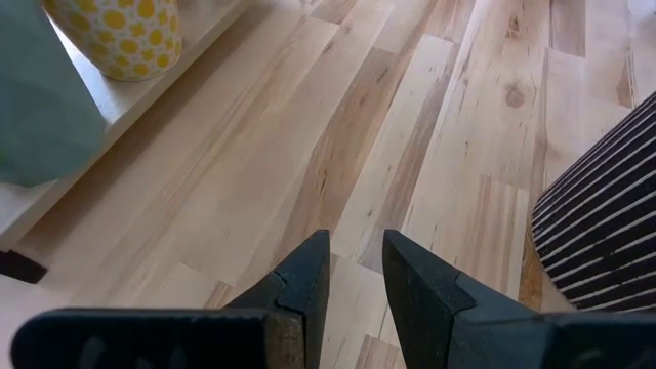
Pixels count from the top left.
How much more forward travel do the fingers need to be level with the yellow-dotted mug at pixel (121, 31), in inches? approx. 5.0 inches
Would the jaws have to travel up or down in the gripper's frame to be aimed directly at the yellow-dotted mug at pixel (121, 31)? up
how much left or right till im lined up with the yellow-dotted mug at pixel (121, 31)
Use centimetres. left 14.0 centimetres
